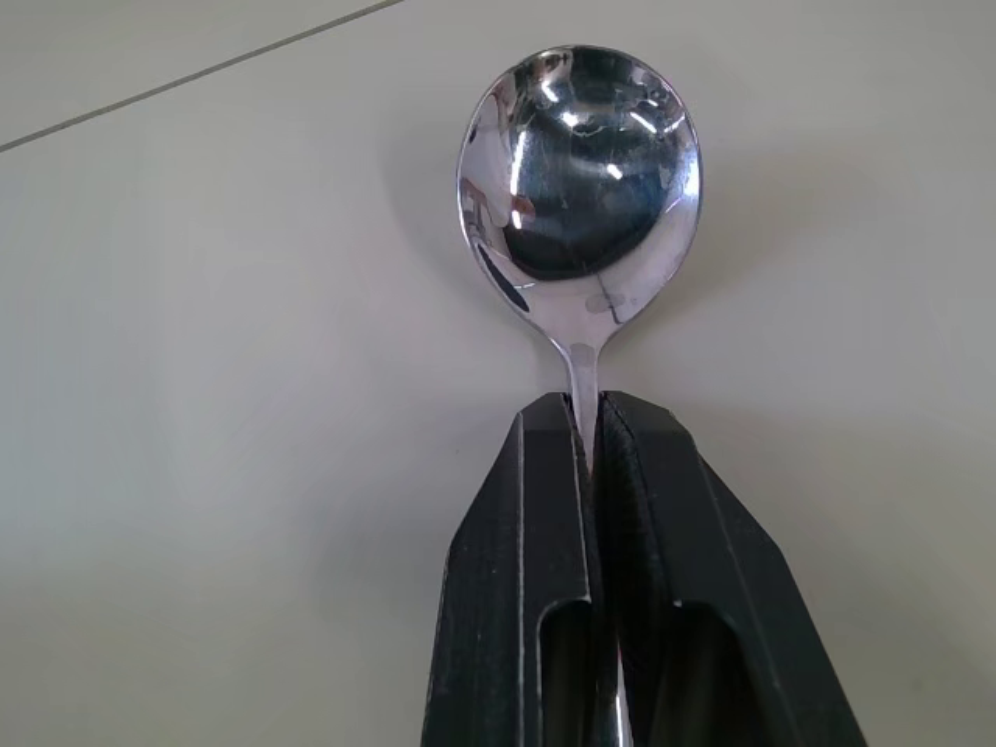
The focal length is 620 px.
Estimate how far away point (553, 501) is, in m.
0.067
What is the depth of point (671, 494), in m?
0.066
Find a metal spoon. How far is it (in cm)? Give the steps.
Location: (579, 171)
Edge pixels: (458, 194), (663, 285)
Apparent size = √((663 − 458)² + (285 − 194)²) = 224 px
Physical size ≈ 3.8 cm
Distance from the camera = focal length × physical size ÷ apparent size = 620 × 3.8 ÷ 224 = 10.5 cm
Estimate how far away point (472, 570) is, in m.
0.061
